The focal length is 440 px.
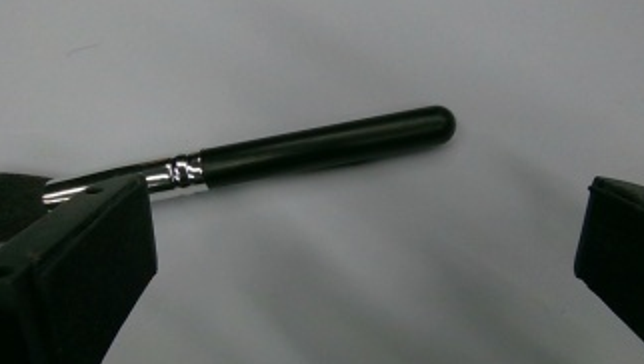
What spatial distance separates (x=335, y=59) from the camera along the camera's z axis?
0.473 ft

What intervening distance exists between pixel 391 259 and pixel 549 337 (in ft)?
0.15

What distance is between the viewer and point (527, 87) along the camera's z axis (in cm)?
13.7

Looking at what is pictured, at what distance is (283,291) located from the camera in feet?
0.41

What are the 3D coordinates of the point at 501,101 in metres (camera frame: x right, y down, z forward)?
(0.057, -0.026, 0.136)

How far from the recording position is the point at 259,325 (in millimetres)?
123

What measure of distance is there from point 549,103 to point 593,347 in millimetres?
72

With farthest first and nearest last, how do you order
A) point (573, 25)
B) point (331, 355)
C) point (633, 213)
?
point (573, 25)
point (331, 355)
point (633, 213)

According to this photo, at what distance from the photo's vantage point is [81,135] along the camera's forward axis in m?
0.14

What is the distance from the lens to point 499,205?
0.13 metres

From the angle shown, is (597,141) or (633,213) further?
(597,141)

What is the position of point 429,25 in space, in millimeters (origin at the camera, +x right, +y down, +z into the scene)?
(36, -53, 145)

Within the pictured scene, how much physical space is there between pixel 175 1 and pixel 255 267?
0.10 m

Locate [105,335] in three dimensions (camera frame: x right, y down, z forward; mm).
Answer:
(-37, 26, 74)

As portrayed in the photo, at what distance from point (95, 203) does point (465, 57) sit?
0.12 m

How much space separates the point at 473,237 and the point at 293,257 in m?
0.05

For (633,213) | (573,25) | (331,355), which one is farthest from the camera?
(573,25)

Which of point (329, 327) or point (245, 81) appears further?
point (245, 81)

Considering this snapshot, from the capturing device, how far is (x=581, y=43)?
0.460ft

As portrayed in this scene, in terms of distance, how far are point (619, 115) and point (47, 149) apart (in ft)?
0.60

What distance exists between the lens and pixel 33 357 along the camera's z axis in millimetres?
57

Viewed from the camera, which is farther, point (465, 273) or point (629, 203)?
point (465, 273)

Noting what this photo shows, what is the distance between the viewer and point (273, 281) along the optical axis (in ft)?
0.41
